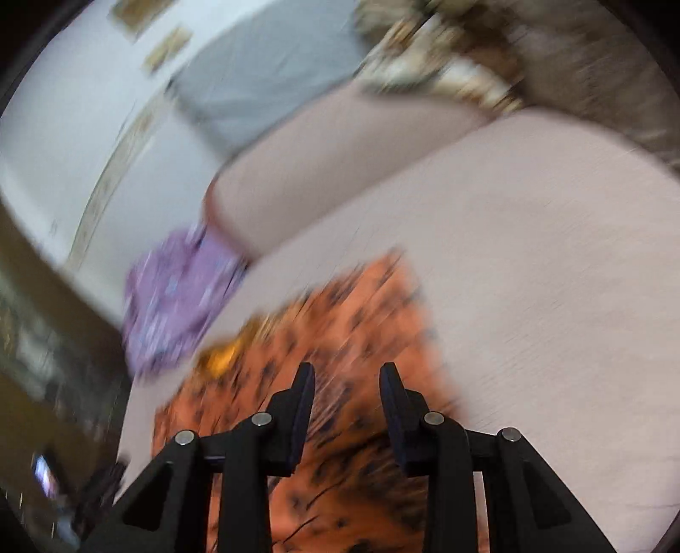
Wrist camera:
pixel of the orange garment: column 382, row 326
